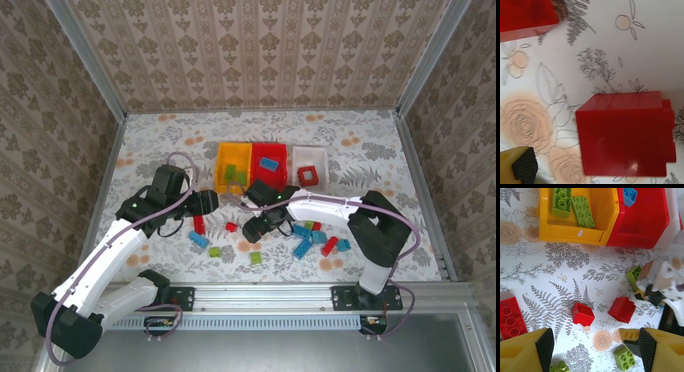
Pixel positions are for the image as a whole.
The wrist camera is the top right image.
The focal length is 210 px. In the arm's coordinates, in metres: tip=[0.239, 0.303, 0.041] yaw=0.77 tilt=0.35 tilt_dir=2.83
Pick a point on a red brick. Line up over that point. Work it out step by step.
Red brick: at (625, 132)
Where the gripper would land: (619, 155)
Offset right in the image ~ 0.003 m
Offset up in the image ~ 0.013 m
Image right, in the arm's axes = (cos(yaw), sin(yaw)) = (cos(0.77), sin(0.77)) = (0.718, 0.696)
Image up, in the arm's axes = (-sin(yaw), cos(yaw)) = (-0.696, 0.718)
Move = offset right * image right + offset up * image up = 0.003 * (0.718, 0.696) + 0.013 * (-0.696, 0.718) = (-0.007, 0.011) m
New position = tip + move = (0.239, 0.303) + (-0.007, 0.011) = (0.232, 0.314) m
Distance to move = sqrt((-0.007)**2 + 0.011**2) = 0.013 m
Lined up before moving (within 0.02 m)? 0.013 < 0.02, so yes
